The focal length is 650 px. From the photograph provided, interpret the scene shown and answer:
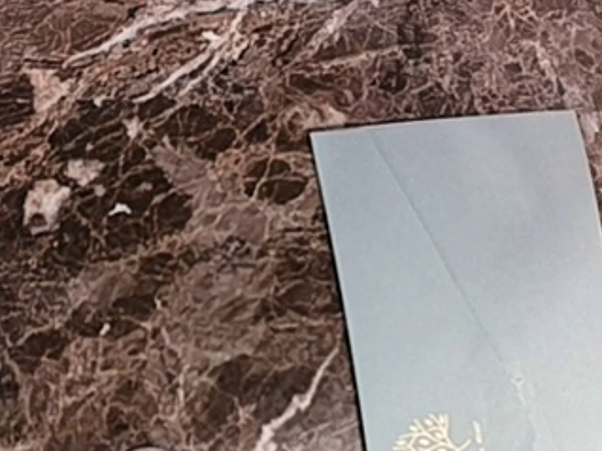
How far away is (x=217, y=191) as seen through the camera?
0.194m

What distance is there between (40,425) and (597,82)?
0.792 ft

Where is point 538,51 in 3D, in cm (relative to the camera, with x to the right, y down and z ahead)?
(9.4, -6.8, 23.8)

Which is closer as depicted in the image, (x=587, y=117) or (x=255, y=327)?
(x=255, y=327)

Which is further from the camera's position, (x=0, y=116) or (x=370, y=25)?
(x=370, y=25)

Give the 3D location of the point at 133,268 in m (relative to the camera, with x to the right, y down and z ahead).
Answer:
(-0.049, 0.012, 0.184)

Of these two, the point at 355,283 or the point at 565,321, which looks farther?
the point at 565,321

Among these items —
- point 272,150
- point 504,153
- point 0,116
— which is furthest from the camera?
point 504,153

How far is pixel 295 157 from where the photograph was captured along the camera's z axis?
0.666ft

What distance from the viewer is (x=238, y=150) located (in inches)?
7.80

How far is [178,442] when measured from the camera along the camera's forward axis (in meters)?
0.181

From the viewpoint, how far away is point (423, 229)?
0.208 m

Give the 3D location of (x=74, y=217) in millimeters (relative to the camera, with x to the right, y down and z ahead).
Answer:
(-66, -3, 181)

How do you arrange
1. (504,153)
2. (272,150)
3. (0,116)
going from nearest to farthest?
1. (0,116)
2. (272,150)
3. (504,153)

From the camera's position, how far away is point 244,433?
18.7cm

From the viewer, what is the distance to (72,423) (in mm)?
173

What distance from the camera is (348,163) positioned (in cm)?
20.4

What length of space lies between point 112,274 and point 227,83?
69 mm

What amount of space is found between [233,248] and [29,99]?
7.7 centimetres

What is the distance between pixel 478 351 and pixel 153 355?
106 millimetres

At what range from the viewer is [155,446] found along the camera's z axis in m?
0.179

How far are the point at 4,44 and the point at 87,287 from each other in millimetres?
81

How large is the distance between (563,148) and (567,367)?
3.14 inches
